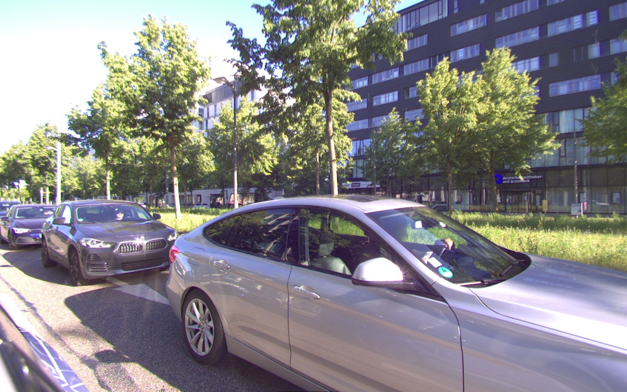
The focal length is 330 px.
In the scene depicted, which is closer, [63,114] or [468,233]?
[468,233]

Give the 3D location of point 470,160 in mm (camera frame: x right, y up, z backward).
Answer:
(13352, 2735, -26932)

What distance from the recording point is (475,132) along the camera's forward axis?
18.0m

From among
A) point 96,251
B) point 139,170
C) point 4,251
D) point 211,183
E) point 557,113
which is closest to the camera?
point 96,251

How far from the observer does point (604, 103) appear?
22871mm

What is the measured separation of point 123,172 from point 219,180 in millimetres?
14859

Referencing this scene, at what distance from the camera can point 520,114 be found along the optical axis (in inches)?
995

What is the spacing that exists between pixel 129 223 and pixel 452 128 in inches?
648

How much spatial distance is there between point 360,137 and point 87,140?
37822 millimetres

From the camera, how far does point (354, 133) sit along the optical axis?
5225 centimetres

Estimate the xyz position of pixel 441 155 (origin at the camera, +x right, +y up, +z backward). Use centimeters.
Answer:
(740, 212, -1822)

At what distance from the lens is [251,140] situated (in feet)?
97.3

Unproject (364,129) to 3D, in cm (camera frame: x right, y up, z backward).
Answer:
(884, 999, -5136)

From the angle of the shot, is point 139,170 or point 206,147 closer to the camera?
point 206,147

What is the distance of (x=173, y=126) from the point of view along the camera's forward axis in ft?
50.9

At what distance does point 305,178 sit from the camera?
40704 mm

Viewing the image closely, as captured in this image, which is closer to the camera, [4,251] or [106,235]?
[106,235]

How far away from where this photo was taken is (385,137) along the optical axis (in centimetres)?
3319

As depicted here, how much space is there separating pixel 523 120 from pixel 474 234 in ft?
89.2

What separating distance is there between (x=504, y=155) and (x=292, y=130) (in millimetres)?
20643

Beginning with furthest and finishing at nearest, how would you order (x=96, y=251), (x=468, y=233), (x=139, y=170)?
(x=139, y=170), (x=96, y=251), (x=468, y=233)

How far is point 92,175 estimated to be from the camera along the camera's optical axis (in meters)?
63.6

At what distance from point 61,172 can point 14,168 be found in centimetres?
1165
